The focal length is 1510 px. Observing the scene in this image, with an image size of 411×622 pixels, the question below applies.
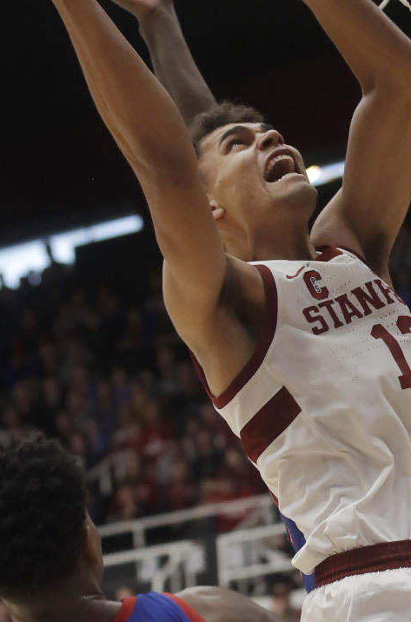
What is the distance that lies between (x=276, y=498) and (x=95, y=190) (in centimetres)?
1275

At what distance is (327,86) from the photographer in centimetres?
1398

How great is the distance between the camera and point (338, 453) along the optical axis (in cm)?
279

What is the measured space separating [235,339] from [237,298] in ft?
0.26

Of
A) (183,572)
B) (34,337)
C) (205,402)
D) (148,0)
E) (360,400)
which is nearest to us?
(360,400)

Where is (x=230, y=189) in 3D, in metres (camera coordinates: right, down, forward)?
(0.05, -0.26, 3.22)

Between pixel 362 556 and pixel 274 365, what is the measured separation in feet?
1.32

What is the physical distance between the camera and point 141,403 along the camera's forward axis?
44.3ft

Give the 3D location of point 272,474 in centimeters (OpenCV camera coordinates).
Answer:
(13, 32, 290)

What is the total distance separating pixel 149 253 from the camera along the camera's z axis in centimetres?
1507

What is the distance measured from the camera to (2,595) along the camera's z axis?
7.32 ft

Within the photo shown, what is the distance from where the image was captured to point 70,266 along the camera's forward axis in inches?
625

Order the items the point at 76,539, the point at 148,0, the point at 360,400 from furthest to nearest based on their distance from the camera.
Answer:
the point at 148,0
the point at 360,400
the point at 76,539

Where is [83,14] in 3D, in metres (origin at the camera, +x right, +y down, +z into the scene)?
(-0.21, -0.52, 2.64)

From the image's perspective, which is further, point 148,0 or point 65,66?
point 65,66

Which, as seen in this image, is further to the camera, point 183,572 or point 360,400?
point 183,572

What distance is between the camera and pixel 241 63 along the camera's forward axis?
1392 centimetres

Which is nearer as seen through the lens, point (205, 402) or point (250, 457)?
point (250, 457)

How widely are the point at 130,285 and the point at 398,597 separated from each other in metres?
12.6

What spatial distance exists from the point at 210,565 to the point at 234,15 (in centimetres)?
517

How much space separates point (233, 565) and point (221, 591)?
7.63 metres

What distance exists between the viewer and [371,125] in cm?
324

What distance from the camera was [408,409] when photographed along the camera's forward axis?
9.31 ft
